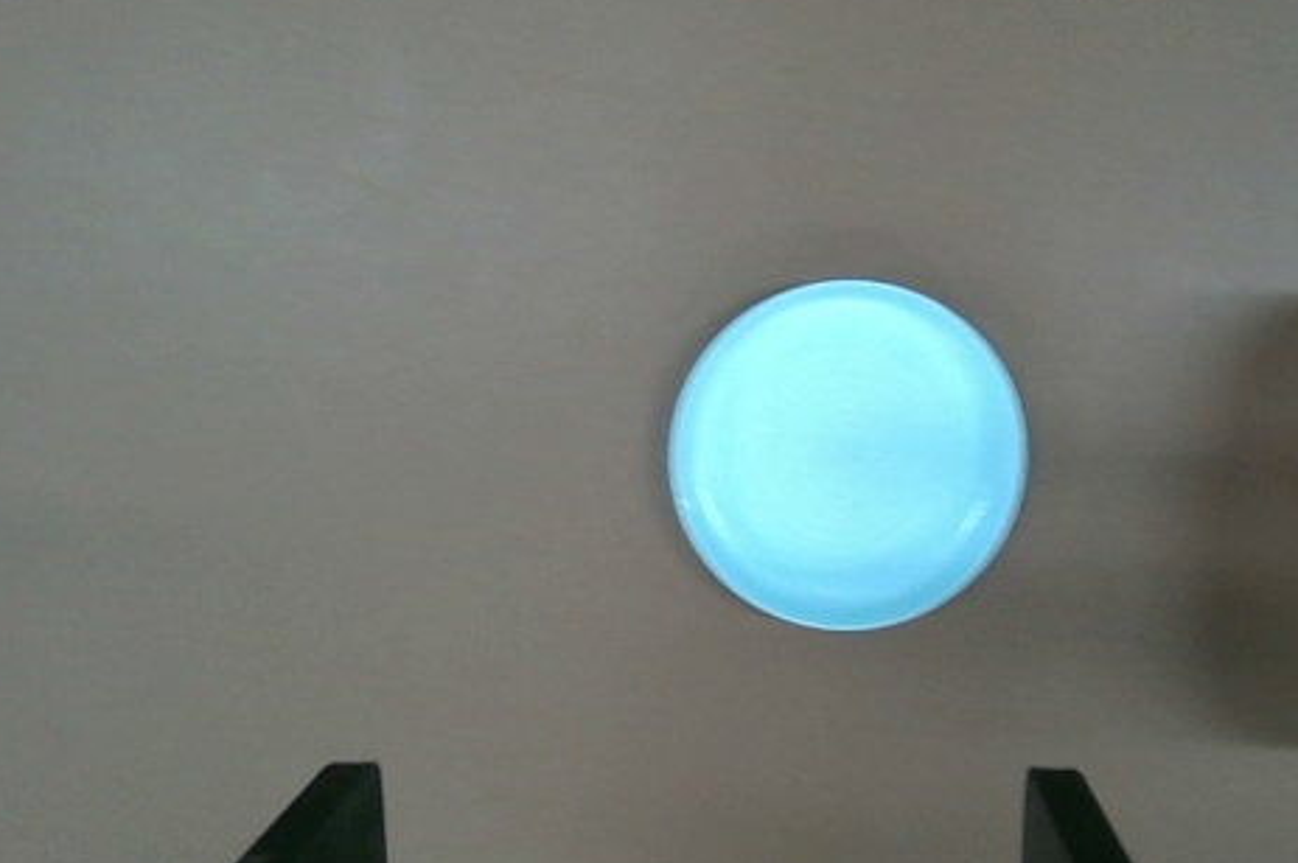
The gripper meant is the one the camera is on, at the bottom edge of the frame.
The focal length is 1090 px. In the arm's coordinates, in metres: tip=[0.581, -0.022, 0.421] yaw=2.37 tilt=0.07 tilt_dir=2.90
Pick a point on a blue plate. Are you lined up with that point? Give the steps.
Blue plate: at (848, 435)
Going straight down, the gripper lands at: (709, 493)
Gap right in the picture ≈ 0.075 m
Gap up in the picture ≈ 0.029 m
Picture right, in the arm's axes = (cos(yaw), sin(yaw)) = (cos(2.37), sin(2.37)) = (-0.717, 0.697)
Picture up, in the arm's axes = (-sin(yaw), cos(yaw)) = (-0.697, -0.717)
Move = gap right * picture right + gap up * picture up = 0.075 * (-0.717, 0.697) + 0.029 * (-0.697, -0.717) = (-0.074, 0.031) m
New position = tip + move = (0.581, -0.022) + (-0.074, 0.031) = (0.507, 0.009) m
Length of the move = sqrt((-0.074)^2 + 0.031^2) = 0.080 m
Lined up (within 0.02 m)? 0.080 >= 0.02, so no
